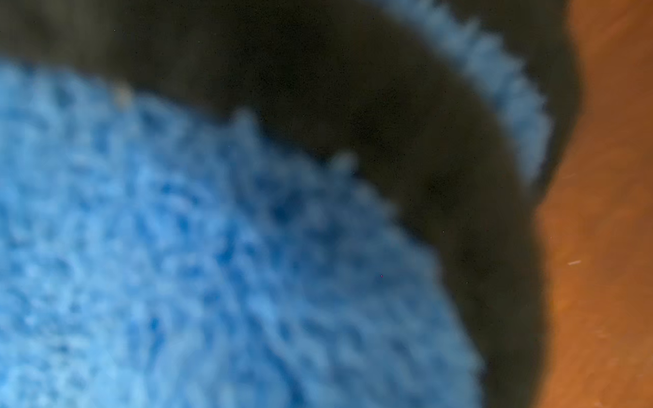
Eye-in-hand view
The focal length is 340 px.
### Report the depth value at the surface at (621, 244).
Approximately 20.9 cm

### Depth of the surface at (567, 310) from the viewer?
Approximately 21.0 cm

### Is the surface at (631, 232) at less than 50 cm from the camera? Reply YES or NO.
YES

